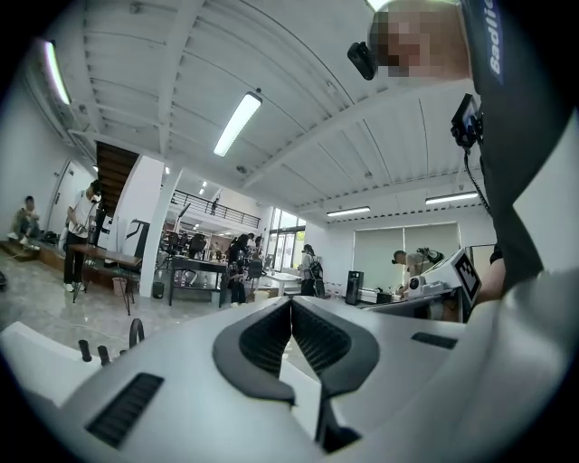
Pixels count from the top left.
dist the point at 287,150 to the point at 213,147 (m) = 1.4
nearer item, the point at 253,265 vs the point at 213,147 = point at 213,147
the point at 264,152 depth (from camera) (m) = 2.2
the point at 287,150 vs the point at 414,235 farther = point at 414,235
